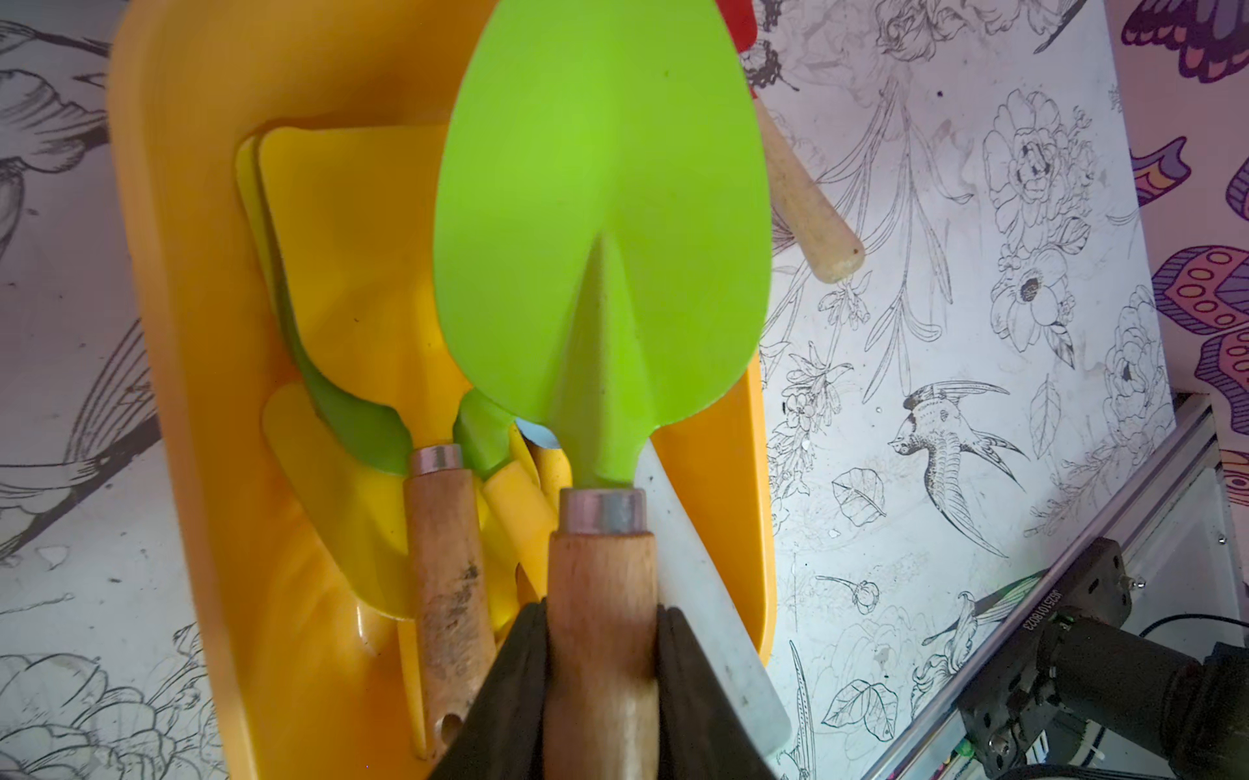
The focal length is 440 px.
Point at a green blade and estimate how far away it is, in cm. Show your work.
Location: (605, 212)
Opposite edges: (434, 243), (769, 243)
Size in the image = 769 - 434 = 335 px
Physical size: about 6.5 cm
Distance from the camera = focal length * physical size / size in the image = 440 * 6.5 / 335 = 8.5 cm
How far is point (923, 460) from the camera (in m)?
0.279
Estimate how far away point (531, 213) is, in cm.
8.5
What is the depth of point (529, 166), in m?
0.084
